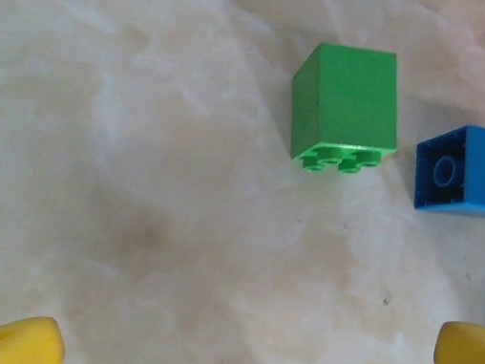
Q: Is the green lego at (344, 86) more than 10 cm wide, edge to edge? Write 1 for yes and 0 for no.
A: 0
